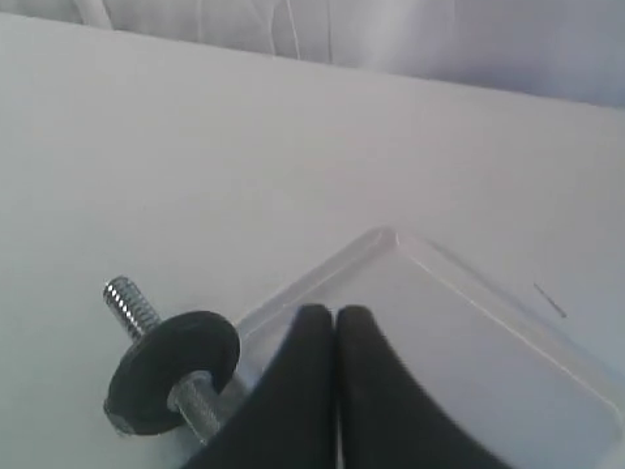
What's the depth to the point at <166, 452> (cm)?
45.8 centimeters.
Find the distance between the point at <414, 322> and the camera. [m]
0.511 meters.
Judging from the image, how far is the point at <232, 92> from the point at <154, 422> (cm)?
43.6 centimeters.
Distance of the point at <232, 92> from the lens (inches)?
29.6 inches.
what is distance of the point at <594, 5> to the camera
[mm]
599 millimeters.
